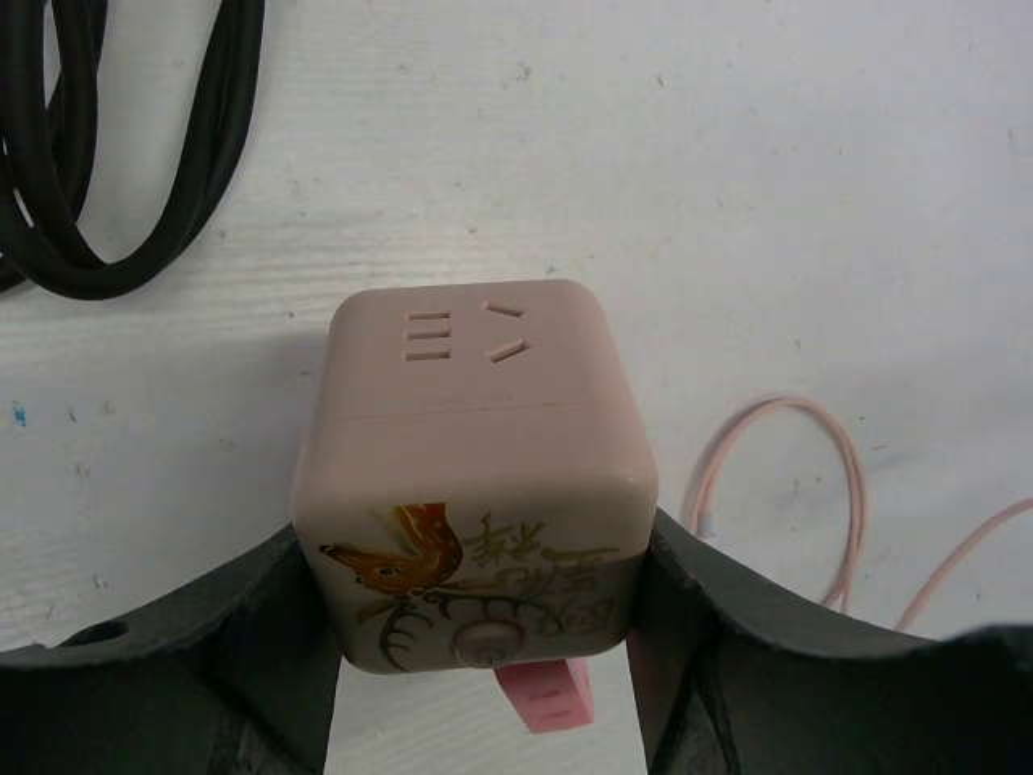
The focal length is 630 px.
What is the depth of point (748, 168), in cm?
26.4
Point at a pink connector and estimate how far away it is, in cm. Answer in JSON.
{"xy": [551, 693], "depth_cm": 14.2}
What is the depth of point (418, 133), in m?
0.197
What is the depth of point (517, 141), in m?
0.214
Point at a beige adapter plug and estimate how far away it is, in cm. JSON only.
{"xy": [475, 499], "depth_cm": 9.1}
